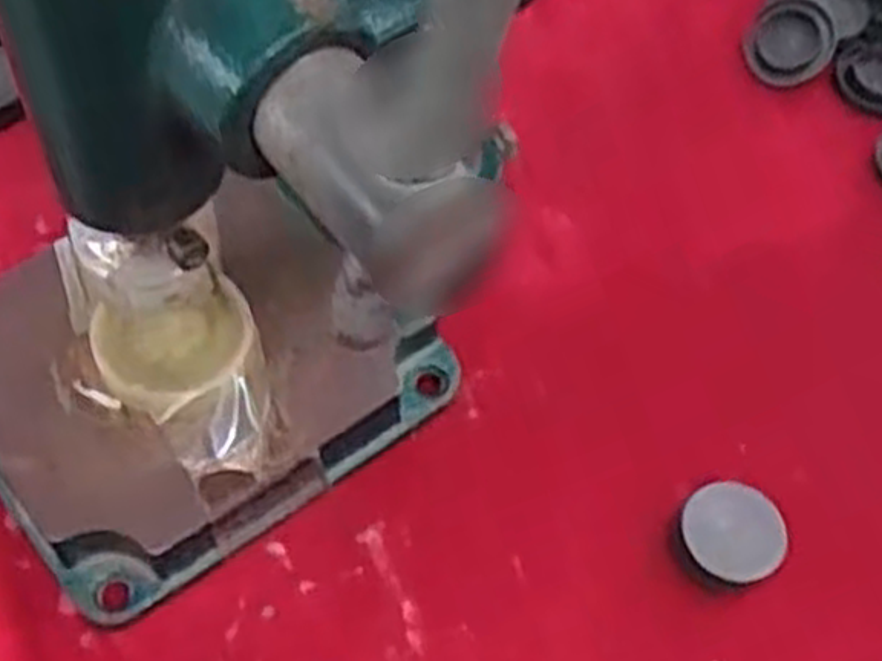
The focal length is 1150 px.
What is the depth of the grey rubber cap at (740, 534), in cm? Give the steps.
Edge pixels: (676, 534), (789, 534)
Actual span ≈ 3.5 cm
Apparent span = 789 - 676 = 113 px
Distance from the camera = focal length × actual span / apparent span = 1150 × 3.5 / 113 = 35.6 cm
